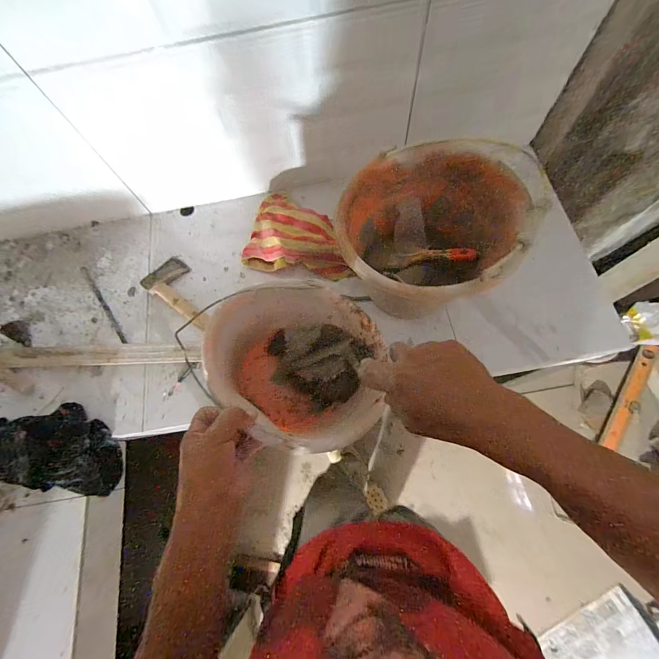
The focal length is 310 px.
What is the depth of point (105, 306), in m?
0.661
